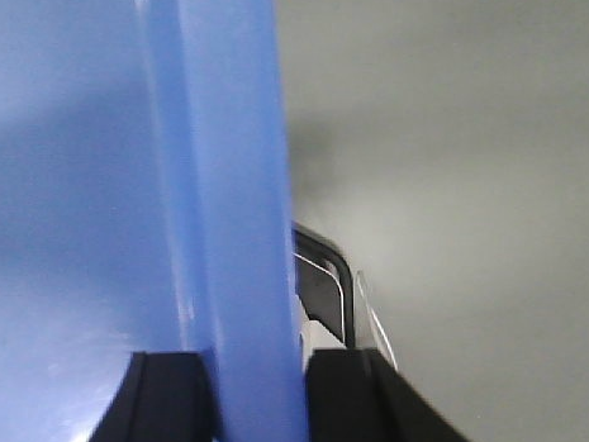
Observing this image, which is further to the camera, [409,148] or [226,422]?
[409,148]

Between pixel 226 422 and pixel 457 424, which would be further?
pixel 457 424

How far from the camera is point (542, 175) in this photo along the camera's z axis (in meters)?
0.986

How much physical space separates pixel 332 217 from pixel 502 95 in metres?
0.321

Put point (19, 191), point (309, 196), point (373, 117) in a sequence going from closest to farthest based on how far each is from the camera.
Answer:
point (19, 191)
point (373, 117)
point (309, 196)

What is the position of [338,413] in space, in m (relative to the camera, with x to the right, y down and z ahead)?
(0.007, 0.029, 0.096)

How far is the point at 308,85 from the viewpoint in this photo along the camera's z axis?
1.060 metres

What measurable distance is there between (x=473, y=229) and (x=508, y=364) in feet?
0.705

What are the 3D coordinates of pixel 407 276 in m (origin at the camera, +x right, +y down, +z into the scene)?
(0.174, 0.087, 0.987)

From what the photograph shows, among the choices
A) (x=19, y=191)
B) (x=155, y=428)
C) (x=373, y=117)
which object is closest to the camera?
(x=155, y=428)

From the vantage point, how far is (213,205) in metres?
0.106

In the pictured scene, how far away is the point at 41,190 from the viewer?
14.8 centimetres

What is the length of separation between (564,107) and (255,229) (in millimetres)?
1049

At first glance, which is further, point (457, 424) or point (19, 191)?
point (457, 424)

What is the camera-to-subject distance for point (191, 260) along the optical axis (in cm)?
16.2

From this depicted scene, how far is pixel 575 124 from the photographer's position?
1041mm

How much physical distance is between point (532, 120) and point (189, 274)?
93.1 centimetres

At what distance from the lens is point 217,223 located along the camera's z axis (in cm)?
10.6

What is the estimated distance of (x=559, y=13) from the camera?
105.6cm

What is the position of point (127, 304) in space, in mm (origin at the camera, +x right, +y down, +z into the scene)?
(-44, 22, 164)

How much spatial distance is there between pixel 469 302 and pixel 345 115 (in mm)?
342

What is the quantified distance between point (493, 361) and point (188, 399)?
96.3cm

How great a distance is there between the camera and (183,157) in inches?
6.07
